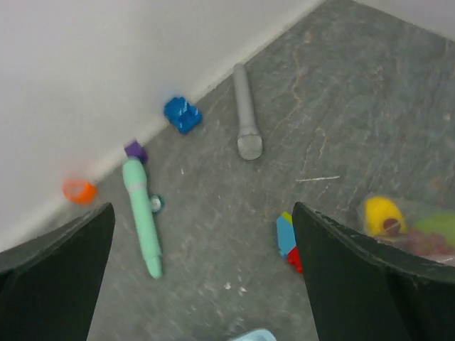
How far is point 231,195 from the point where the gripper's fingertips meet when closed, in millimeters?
406

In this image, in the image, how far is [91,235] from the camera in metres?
0.11

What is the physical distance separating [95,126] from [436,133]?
602 mm

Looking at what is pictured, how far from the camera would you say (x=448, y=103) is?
0.54 m

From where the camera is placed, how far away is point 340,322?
3.90 inches

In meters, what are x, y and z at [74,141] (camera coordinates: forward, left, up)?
(0.581, 0.298, 0.056)

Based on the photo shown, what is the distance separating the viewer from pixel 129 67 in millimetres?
554

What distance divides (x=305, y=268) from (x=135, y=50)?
522 mm

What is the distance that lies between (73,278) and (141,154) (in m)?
0.54

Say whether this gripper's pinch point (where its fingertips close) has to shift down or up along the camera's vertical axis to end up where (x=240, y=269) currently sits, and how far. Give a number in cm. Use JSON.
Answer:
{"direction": "down", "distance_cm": 13.9}

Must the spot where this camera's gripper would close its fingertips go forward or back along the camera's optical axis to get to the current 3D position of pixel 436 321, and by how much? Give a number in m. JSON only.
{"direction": "back", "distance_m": 0.088}

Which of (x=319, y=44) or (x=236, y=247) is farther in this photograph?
(x=319, y=44)

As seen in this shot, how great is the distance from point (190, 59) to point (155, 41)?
94 mm

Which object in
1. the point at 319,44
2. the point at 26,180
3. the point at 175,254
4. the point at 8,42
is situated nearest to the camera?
the point at 8,42

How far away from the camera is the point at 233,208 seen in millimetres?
542

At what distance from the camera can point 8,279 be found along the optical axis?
6.6 centimetres

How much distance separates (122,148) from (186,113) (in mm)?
162

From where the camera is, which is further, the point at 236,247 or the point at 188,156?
the point at 188,156

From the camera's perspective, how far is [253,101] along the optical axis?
2.099 ft

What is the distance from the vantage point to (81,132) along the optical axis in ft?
1.89

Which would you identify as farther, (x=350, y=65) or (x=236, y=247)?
(x=350, y=65)

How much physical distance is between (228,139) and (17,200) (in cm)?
43.8

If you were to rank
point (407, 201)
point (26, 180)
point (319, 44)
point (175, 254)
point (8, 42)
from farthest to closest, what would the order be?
point (319, 44)
point (26, 180)
point (175, 254)
point (407, 201)
point (8, 42)

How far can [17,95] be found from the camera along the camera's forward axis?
462mm

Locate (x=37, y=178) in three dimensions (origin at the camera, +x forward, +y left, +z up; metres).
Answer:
(0.580, 0.374, -0.016)

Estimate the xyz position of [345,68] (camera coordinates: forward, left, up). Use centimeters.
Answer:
(62.1, -23.1, 20.1)

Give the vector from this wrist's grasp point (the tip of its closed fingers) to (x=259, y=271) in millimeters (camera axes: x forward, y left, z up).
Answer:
(334, -62, -138)
